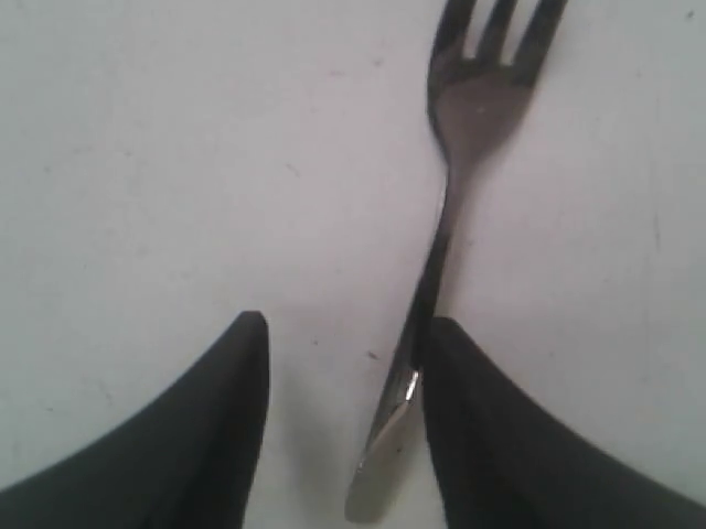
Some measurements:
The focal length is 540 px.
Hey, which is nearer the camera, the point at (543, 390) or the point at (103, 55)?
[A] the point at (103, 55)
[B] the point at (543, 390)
A
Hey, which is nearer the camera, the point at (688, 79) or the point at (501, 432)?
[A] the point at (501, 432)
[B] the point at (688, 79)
A
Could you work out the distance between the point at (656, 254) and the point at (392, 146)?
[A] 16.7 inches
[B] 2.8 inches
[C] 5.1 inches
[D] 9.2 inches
B
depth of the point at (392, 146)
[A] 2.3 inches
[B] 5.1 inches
B
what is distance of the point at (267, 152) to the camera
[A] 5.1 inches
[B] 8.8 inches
A
